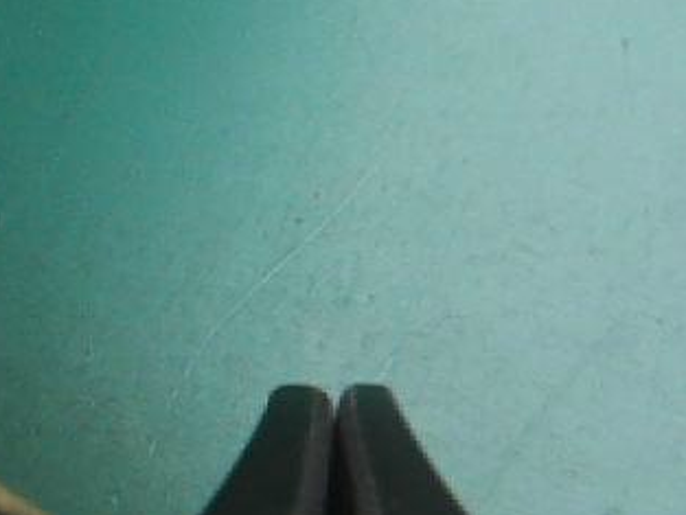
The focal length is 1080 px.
> From the camera, how far is the spot at (505, 31) (inches)?
13.3 inches.
> How far is the spot at (226, 132) from the spot at (505, 31) (inches)?
3.7 inches.
> Can you tell how far the spot at (371, 49) is from the camera (inches)?
13.2 inches.
> distance from the spot at (371, 49) to the spot at (64, 239) (inches)?
4.3 inches.
> Please determine how far apart the spot at (610, 23) and the spot at (156, 117) are. (Unit: inches)
5.7 inches.
> Where along the depth axis is the spot at (610, 23), counting from the camera (inches)?
13.4 inches.
